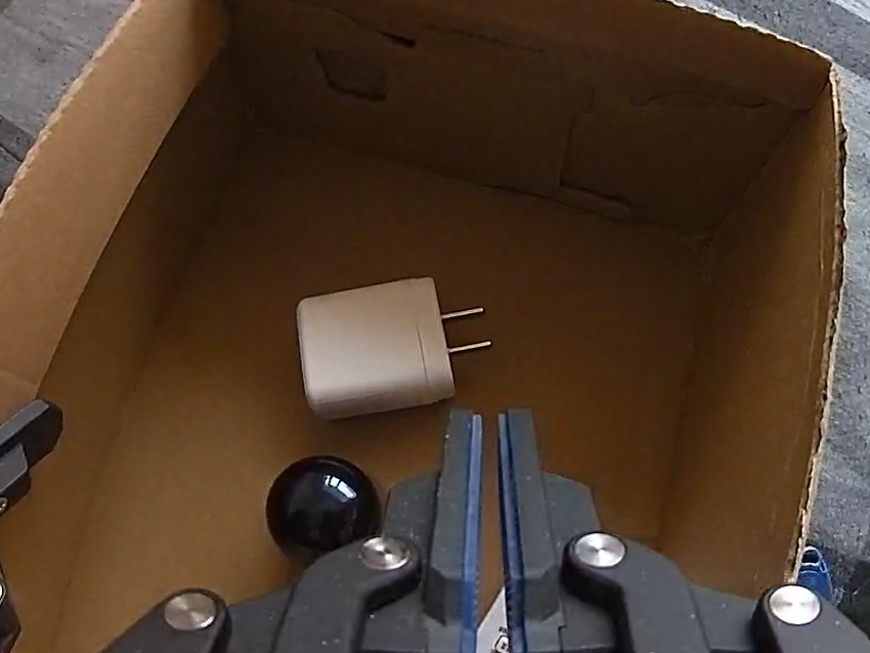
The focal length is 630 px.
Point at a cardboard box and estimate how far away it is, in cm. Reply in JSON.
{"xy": [302, 116], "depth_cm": 25.5}
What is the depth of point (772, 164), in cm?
19.3
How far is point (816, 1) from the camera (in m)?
0.32
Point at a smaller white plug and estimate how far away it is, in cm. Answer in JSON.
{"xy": [376, 351], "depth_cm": 20.6}
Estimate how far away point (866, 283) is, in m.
0.24
